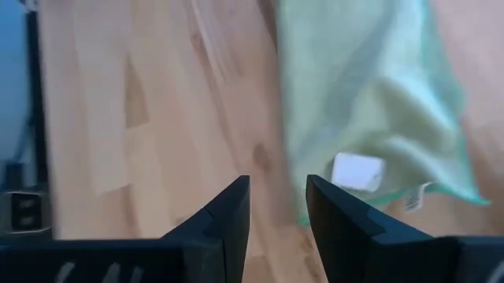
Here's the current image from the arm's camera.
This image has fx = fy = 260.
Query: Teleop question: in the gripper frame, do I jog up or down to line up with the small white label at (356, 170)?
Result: down
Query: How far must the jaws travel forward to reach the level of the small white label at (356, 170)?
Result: about 14.2 cm
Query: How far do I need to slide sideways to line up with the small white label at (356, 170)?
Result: right by 9.3 cm
